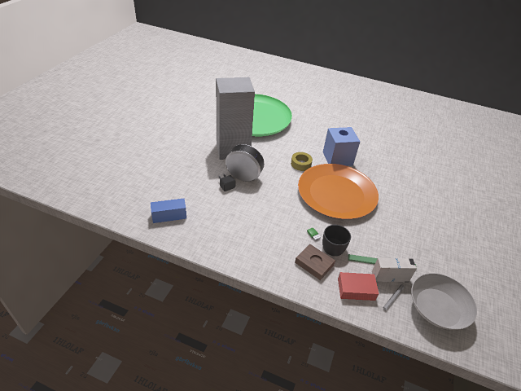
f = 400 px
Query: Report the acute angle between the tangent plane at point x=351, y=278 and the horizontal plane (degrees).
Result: 0 deg
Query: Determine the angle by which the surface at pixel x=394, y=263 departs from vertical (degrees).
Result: 89 deg
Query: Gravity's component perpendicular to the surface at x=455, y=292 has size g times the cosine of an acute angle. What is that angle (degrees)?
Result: 53 deg
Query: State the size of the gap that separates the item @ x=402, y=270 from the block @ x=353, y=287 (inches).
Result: 0.2 inches
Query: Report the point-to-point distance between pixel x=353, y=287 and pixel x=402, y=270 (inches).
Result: 3.9 inches
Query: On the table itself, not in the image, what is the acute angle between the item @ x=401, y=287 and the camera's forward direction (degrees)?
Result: 39 deg
